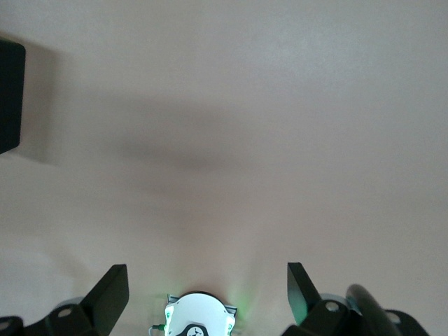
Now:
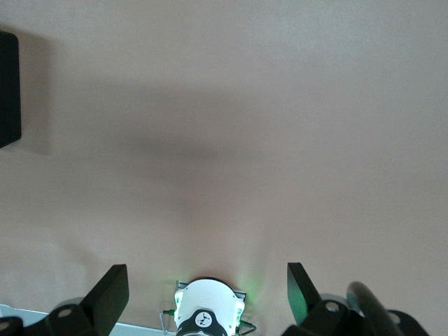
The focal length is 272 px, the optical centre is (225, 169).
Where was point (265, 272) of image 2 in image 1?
[257, 287]
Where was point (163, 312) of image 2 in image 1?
[152, 327]
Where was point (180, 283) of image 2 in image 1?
[171, 297]
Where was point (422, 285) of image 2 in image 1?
[407, 303]
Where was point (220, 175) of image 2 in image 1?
[217, 190]
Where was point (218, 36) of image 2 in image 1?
[222, 58]
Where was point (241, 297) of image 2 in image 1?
[232, 313]
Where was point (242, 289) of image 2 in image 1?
[233, 304]
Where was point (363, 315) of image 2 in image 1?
on the gripper
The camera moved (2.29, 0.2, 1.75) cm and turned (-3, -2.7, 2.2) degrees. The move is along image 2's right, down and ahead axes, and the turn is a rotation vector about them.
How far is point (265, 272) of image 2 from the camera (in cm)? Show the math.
In image 1: (257, 287)
Lens distortion: small
Corrected for the turn = (257, 287) rotated by (3, 2.7, -2.2) degrees = (273, 270)
Disparity in x = 273 - 265 = 8 px, too small to triangulate
Depth ≈ 68.1 cm
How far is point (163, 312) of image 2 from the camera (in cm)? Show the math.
In image 1: (152, 327)
Lens distortion: small
Corrected for the turn = (152, 327) rotated by (3, 2.7, -2.2) degrees = (173, 309)
Disparity in x = 173 - 163 = 10 px
Pixels from centre = 173 - 225 = -52 px
Depth = (focal length * move right - pixels from centre * move ahead) / disparity = (272 * 2.29 - (-52) * 1.75) / 10 = (622.88 - (-91)) / 10 = 713.88 / 10 = 71.4 cm
